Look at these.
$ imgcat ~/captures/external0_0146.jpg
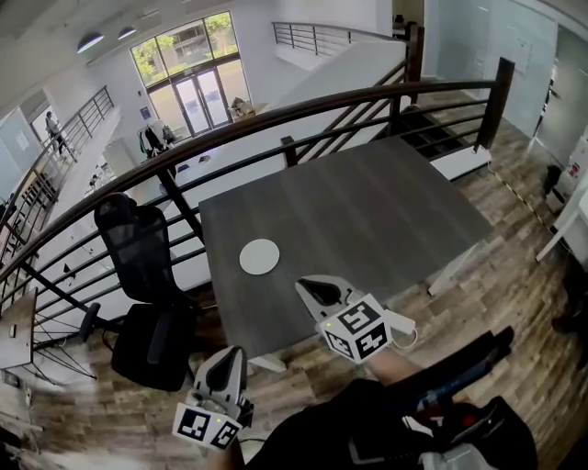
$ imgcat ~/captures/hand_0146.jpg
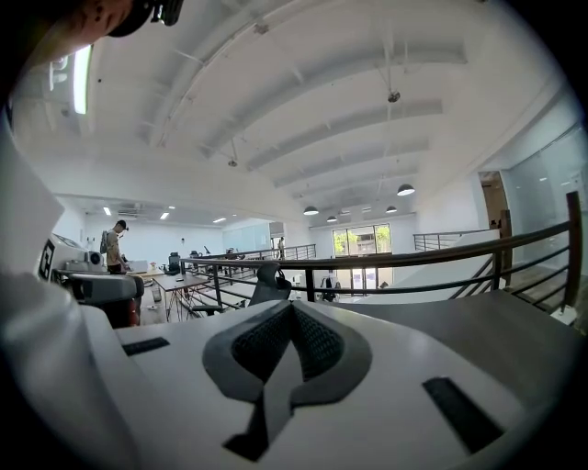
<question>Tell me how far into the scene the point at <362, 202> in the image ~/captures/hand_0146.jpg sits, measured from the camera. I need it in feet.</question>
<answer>Along the camera's viewing axis, the point at <362, 202> in the image ~/captures/hand_0146.jpg is 21.4 feet out.</answer>
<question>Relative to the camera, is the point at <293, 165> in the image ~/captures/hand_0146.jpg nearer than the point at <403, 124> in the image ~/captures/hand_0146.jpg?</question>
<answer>no</answer>
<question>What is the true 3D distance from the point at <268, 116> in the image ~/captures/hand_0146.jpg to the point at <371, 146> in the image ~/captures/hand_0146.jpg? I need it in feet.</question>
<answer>The actual distance between the point at <268, 116> in the image ~/captures/hand_0146.jpg and the point at <371, 146> in the image ~/captures/hand_0146.jpg is close to 9.9 feet.</answer>
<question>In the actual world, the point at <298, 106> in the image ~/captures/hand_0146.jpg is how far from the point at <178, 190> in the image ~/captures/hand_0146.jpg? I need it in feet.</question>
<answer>In the real scene, the point at <298, 106> in the image ~/captures/hand_0146.jpg and the point at <178, 190> in the image ~/captures/hand_0146.jpg are separated by 10.6 feet, point to point.</answer>
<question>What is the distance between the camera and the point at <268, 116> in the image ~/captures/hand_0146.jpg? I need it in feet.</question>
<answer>The point at <268, 116> in the image ~/captures/hand_0146.jpg sits 7.9 feet from the camera.</answer>
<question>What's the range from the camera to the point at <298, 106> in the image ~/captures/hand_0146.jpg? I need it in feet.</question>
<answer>Measured from the camera, the point at <298, 106> in the image ~/captures/hand_0146.jpg is 7.4 feet away.</answer>
